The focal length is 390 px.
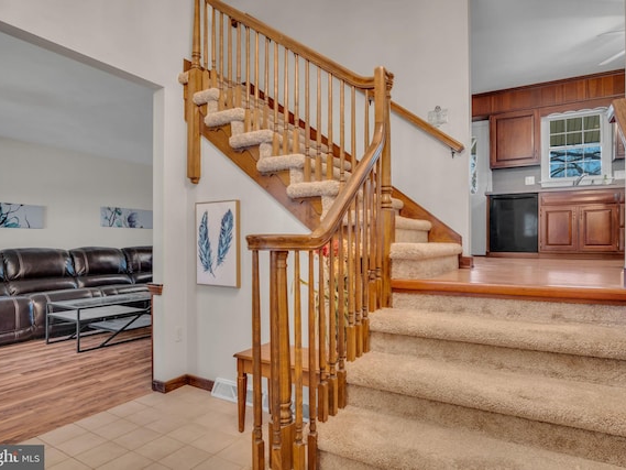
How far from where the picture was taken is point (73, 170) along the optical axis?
6.76m

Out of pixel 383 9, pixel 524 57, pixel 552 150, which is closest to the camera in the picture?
pixel 383 9

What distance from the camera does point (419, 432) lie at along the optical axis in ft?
5.10

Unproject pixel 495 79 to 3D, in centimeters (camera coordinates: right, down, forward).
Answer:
(255, -216, 544)

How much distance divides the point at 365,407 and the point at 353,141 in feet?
4.60

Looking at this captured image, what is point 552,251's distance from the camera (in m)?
5.22

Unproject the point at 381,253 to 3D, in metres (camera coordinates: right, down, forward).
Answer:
(0.36, 0.10, 2.08)

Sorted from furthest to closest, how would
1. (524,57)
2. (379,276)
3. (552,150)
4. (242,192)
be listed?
(552,150) → (524,57) → (242,192) → (379,276)

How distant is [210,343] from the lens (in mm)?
3162

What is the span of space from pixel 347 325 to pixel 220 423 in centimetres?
128

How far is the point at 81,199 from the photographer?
6.86 m

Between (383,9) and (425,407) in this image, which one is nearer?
(425,407)

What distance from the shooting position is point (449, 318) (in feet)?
6.25

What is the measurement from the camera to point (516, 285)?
192 centimetres

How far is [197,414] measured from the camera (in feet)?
8.83

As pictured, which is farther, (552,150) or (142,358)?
(552,150)

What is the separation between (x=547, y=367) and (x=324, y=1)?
3.75 meters

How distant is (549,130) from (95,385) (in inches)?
254

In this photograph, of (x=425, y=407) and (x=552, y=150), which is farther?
(x=552, y=150)

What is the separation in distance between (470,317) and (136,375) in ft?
9.52

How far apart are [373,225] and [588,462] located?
1.25 meters

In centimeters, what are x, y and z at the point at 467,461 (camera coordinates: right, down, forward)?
(53, 79, 135)

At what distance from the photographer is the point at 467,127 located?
127 inches
